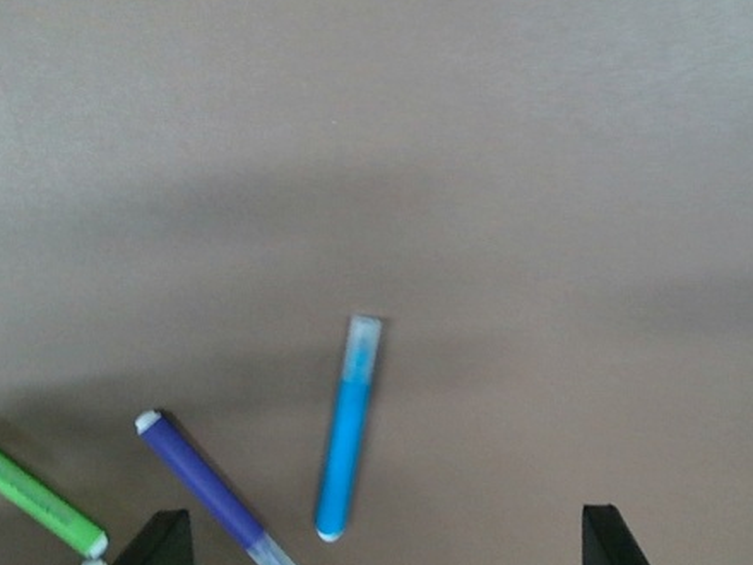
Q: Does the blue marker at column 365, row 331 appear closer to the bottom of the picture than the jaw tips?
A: No.
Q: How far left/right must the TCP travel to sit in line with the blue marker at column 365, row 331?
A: 2.3cm left, approximately.
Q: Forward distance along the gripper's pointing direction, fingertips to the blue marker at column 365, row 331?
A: The blue marker at column 365, row 331 is 18.9cm ahead.
